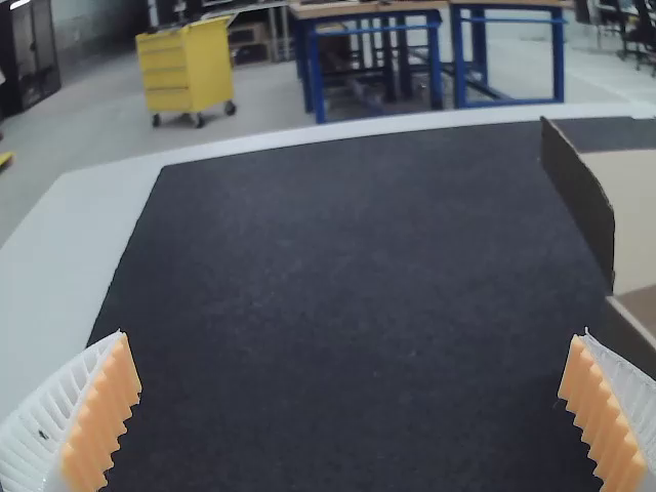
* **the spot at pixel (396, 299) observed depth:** 0.50 metres
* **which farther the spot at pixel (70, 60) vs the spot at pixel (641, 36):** the spot at pixel (70, 60)
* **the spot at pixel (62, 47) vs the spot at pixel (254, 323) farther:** the spot at pixel (62, 47)
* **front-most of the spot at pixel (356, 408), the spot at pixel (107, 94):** the spot at pixel (356, 408)
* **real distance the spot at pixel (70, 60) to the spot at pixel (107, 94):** 1.21 metres
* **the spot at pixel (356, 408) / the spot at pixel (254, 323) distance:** 0.15 metres
